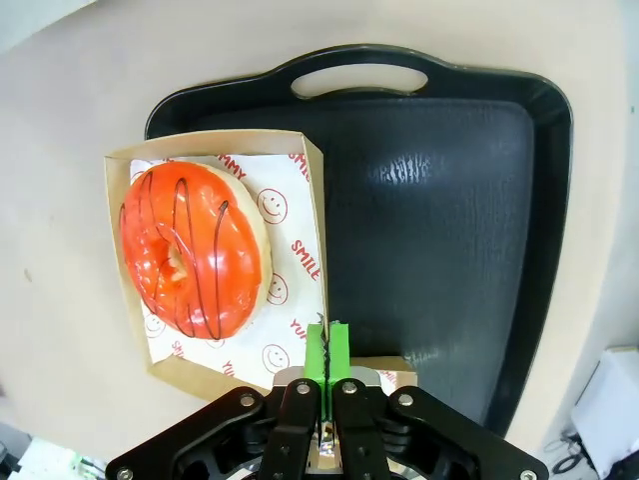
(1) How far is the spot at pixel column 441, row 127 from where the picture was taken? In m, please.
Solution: About 0.222 meters.
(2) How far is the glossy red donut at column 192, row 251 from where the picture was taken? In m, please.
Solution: About 0.150 meters.
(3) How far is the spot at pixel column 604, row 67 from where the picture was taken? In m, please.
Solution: About 0.190 meters.
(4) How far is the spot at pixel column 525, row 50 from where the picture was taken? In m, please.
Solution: About 0.197 meters.
